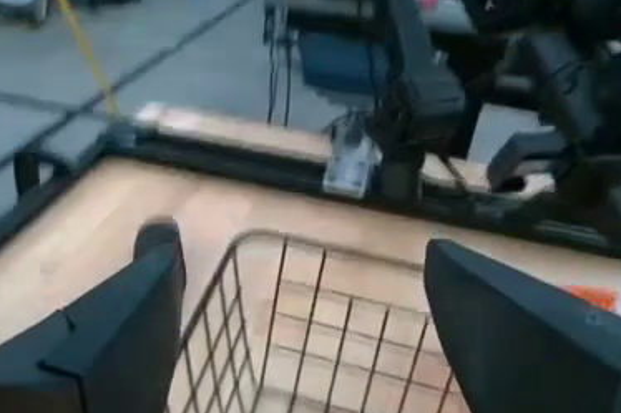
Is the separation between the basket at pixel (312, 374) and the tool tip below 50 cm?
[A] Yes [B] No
[A]
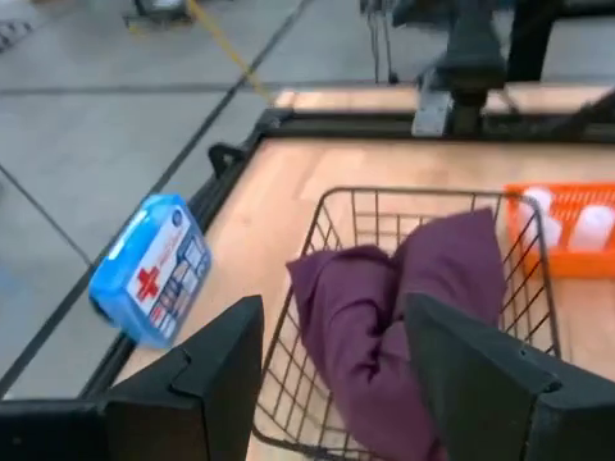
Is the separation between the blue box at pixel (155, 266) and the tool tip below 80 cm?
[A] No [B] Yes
[B]
